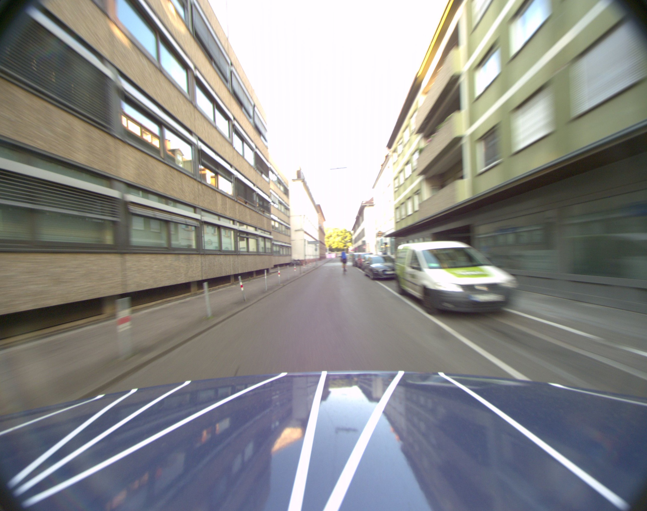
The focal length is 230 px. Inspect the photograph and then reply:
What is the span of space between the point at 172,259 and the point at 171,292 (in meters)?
1.27

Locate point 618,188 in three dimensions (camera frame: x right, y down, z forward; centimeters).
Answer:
(591, -139, 458)

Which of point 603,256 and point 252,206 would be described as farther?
point 252,206

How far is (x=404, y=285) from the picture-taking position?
7299 millimetres

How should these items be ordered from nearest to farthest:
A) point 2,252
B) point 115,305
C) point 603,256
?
point 2,252 < point 115,305 < point 603,256

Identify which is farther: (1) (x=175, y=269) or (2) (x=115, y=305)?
(1) (x=175, y=269)

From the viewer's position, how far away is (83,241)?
538 cm

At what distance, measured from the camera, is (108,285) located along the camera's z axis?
5.68 metres

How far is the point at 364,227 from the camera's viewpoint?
52589 millimetres

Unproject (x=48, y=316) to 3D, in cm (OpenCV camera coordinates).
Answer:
(-582, 123, 478)

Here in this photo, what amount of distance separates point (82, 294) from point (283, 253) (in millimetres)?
26641

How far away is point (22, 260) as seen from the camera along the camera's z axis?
13.4 feet

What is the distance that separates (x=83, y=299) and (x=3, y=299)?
1.24 meters

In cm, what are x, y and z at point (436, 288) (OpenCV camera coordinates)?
(247, 67, 500)

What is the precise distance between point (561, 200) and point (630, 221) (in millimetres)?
1489

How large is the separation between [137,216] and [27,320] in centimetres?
316

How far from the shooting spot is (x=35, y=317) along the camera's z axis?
4.31 metres

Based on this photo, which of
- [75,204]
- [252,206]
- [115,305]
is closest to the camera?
[75,204]

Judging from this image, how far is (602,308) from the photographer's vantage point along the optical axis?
491cm

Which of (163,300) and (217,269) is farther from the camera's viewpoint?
(217,269)

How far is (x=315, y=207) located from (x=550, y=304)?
5419 centimetres

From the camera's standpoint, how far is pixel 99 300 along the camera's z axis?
5.44 meters

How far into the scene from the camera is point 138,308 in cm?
691
